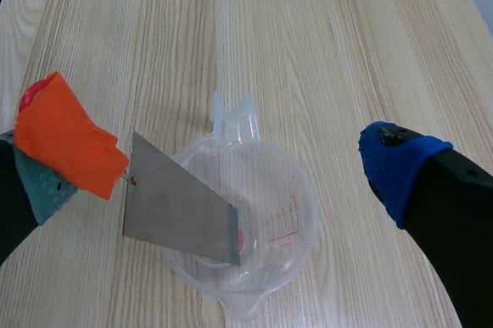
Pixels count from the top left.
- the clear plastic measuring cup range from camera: 11.1 in
